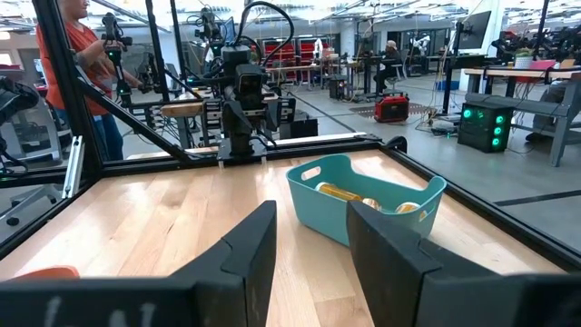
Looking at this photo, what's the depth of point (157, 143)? Around 719 mm
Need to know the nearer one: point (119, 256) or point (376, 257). Point (376, 257)
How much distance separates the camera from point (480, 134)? Around 3079 mm
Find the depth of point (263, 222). Around 85 mm
